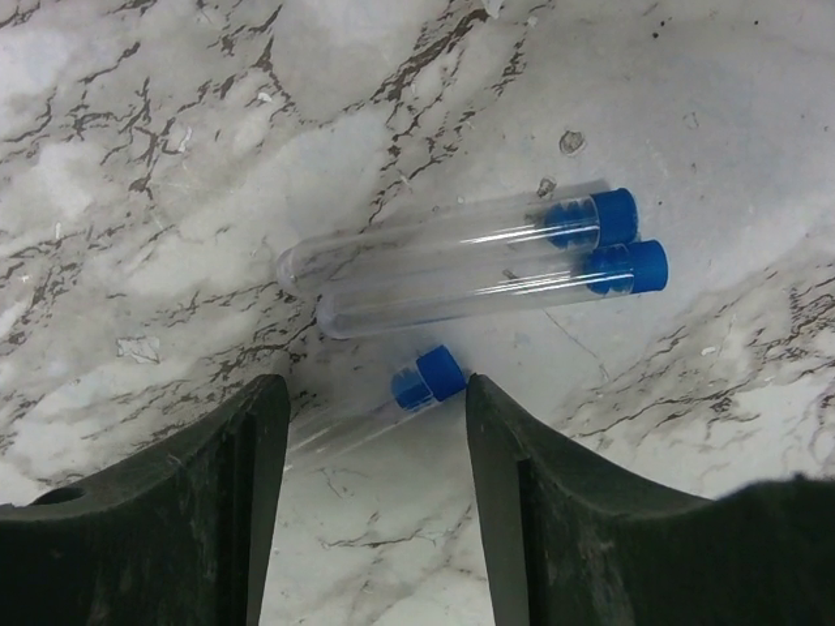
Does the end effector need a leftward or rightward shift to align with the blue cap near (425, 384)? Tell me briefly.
Right, I think.
